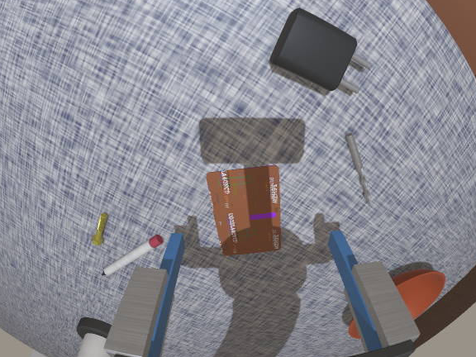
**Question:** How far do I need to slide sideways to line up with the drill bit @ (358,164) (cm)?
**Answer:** 8.0cm right.

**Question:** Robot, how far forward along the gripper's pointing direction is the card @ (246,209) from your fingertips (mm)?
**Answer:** 46mm.

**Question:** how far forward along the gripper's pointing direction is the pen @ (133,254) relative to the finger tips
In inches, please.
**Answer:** 1.4in.

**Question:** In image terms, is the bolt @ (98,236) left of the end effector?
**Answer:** Yes.

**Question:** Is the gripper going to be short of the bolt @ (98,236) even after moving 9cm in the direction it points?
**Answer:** No.

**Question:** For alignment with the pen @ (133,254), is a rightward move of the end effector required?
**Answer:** No.

